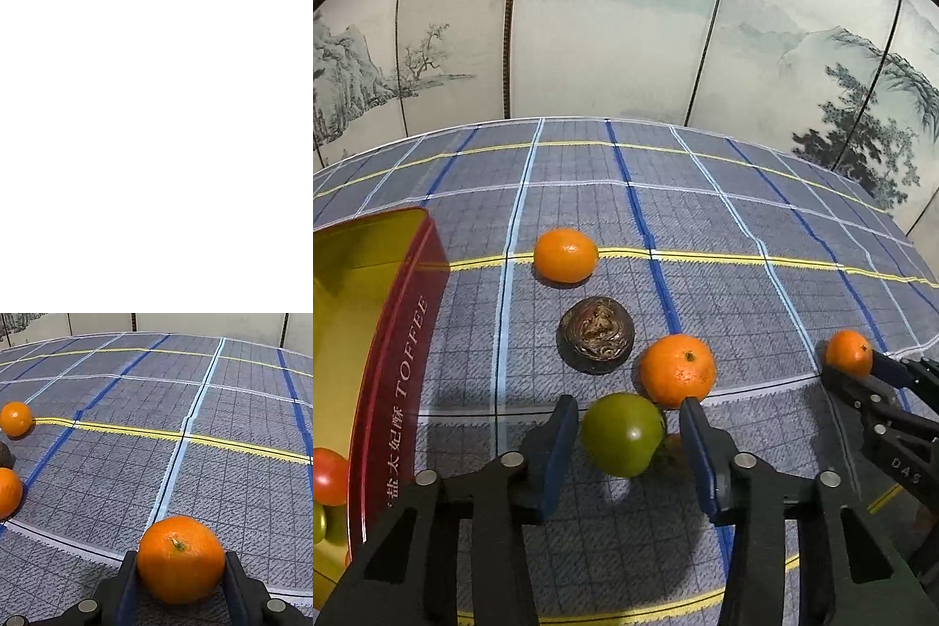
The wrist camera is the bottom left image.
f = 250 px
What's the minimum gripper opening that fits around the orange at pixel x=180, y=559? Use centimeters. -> Roughly 3.8cm.
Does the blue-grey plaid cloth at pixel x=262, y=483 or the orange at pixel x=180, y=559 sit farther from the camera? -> The blue-grey plaid cloth.
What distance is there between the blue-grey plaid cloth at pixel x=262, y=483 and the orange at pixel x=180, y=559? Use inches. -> Roughly 3.7in.
